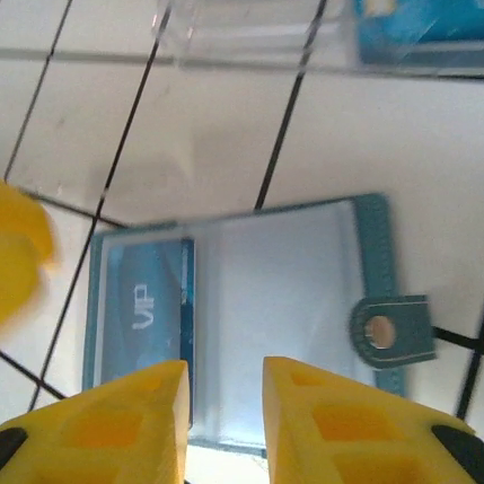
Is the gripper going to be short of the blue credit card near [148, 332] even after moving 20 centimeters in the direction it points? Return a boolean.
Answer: false
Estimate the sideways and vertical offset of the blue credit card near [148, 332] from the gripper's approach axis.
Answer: Shift 0.034 meters left and 0.073 meters down.
